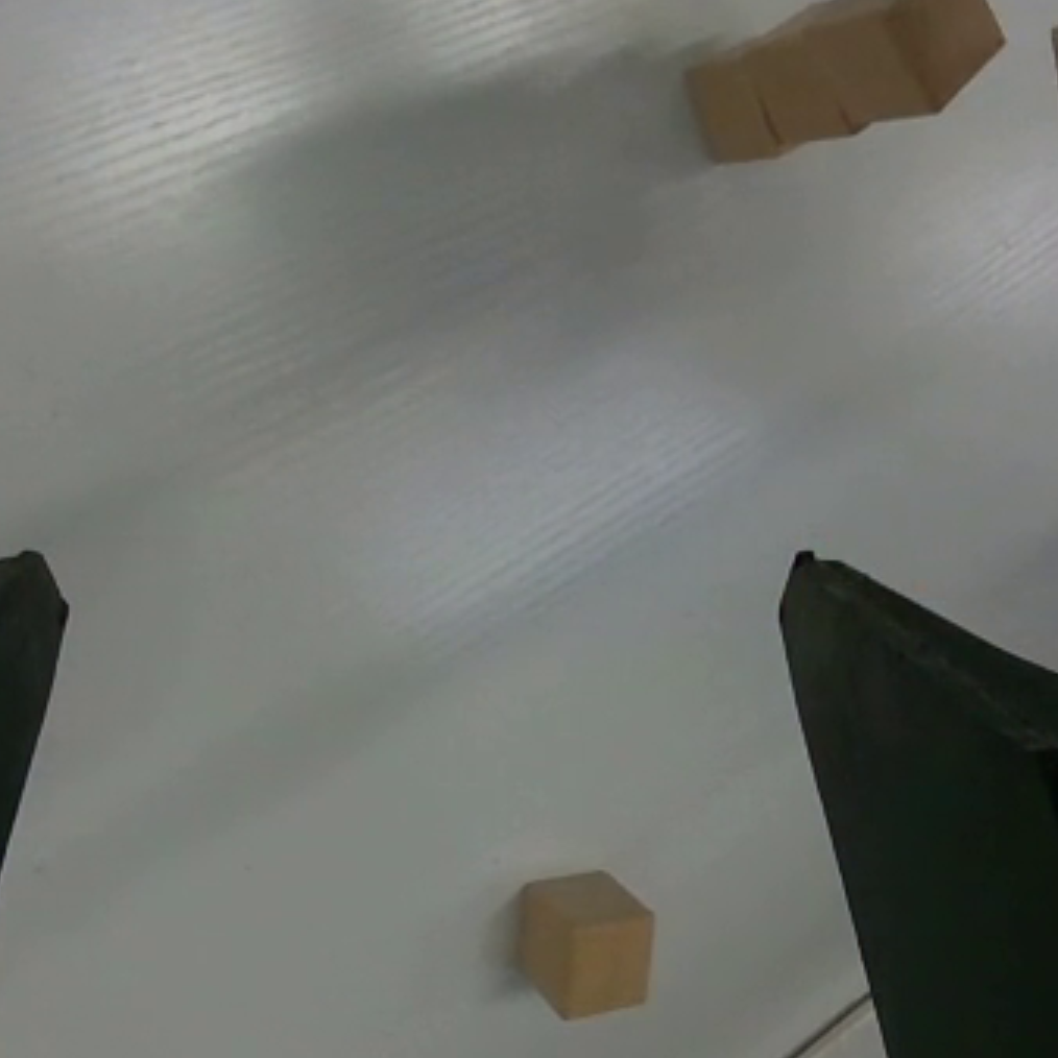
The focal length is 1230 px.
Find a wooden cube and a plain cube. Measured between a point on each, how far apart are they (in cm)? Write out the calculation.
Wooden cube: pixel (586, 934), depth ~ 35.9 cm
Plain cube: pixel (730, 120), depth ~ 35.9 cm
Difference across the image ~ 24.2 cm
Depth difference = 35.9 - 35.9 = 0.0 cm
Straight-line distance = sqrt(difference across the image**2 + depth difference**2) = sqrt(24.2**2 + 0.0**2) = 24.2 cm
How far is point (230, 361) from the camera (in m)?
0.318
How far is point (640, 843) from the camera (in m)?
0.397
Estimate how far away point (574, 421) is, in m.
0.364
